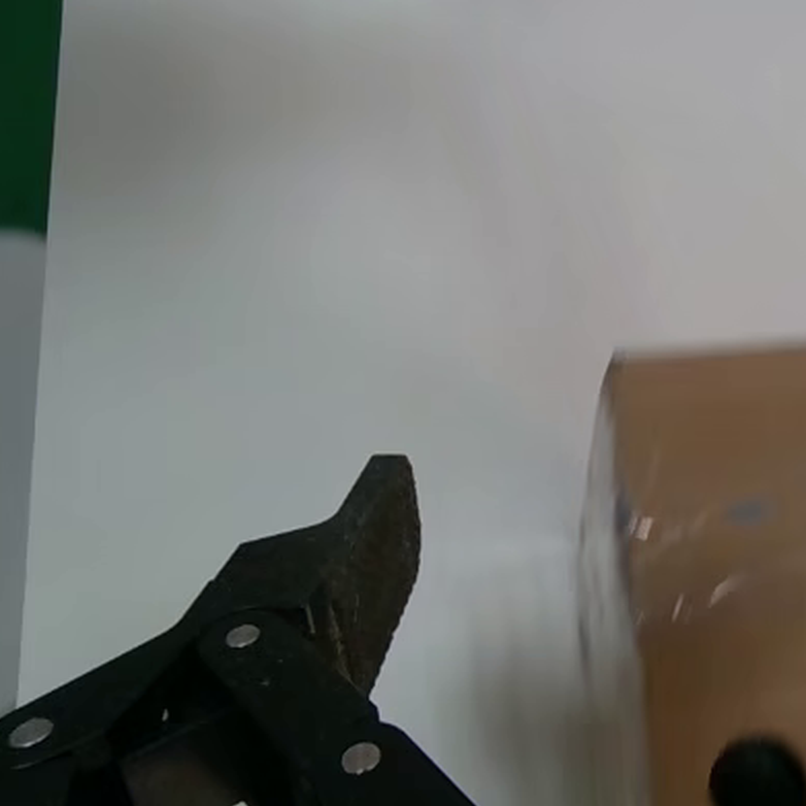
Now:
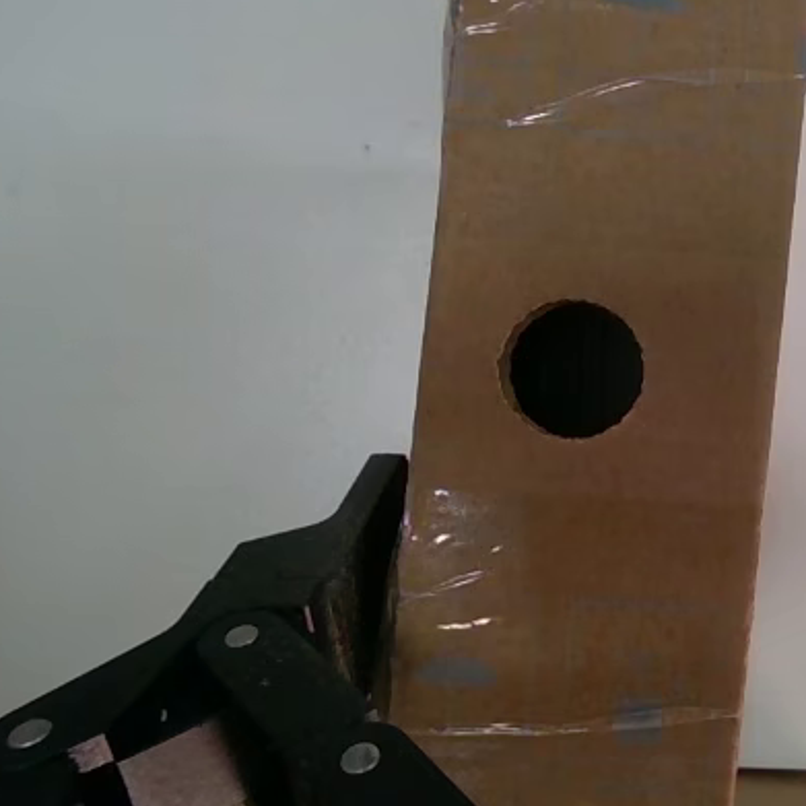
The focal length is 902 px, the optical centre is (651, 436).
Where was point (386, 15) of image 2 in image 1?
[453, 460]
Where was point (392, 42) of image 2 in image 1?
[462, 480]
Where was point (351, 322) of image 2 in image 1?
[469, 725]
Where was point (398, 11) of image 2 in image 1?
[463, 454]
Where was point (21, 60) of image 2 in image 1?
[162, 566]
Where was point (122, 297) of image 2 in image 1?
hidden
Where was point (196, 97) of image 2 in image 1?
hidden
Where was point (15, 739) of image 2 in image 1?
on the gripper
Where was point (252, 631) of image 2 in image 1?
on the gripper
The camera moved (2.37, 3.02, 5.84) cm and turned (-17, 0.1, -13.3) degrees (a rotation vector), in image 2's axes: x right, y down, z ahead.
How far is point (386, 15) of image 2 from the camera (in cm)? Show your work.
Match in image 1: (453, 460)
Lens distortion: small
With the camera's turn undone = (453, 460) rotated by (17, -0.1, 13.3) degrees = (474, 139)
Parallax in y = 139 - 15 = 124 px
Pixels from centre = 139 - 436 = -297 px
Depth = (focal length * move down - pixels from centre * move ahead) / parallax = (902 * 3.02 - (-297) * 5.84) / 124 = (2724.04 - (-1734.48)) / 124 = 4458.52 / 124 = 36.0 cm
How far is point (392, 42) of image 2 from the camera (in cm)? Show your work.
Match in image 1: (462, 480)
Lens distortion: small
With the camera's turn undone = (462, 480) rotated by (17, -0.1, 13.3) degrees = (480, 163)
Parallax in y = 163 - 42 = 121 px
Pixels from centre = 163 - 436 = -273 px
Depth = (focal length * move down - pixels from centre * move ahead) / parallax = (902 * 3.02 - (-273) * 5.84) / 121 = (2724.04 - (-1594.32)) / 121 = 4318.36 / 121 = 35.7 cm
